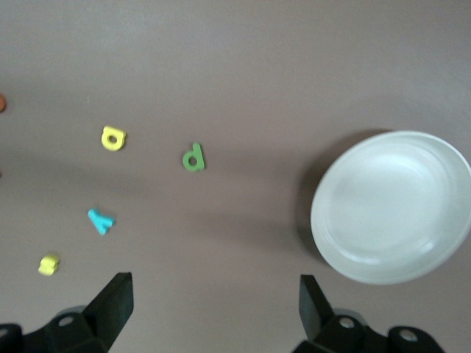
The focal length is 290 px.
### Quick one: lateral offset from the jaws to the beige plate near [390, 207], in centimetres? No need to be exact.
Right: 21cm.

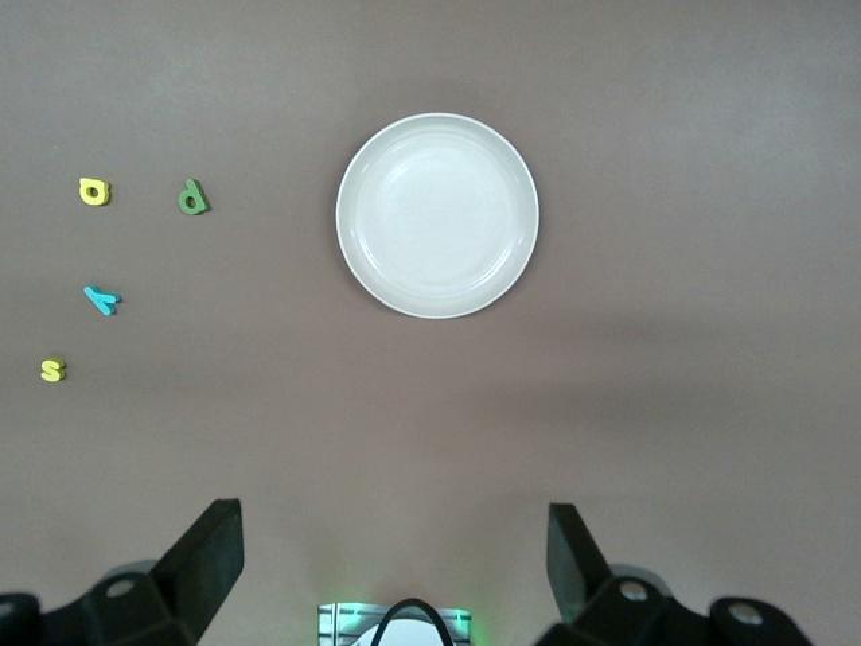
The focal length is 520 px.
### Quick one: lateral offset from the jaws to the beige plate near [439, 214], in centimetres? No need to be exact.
Right: 2cm.

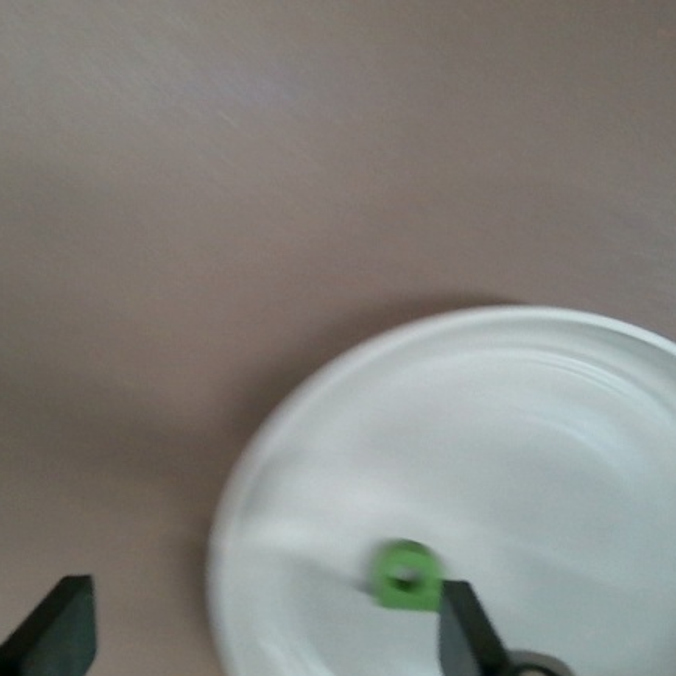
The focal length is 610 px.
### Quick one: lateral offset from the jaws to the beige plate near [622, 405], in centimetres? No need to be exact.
Right: 12cm.

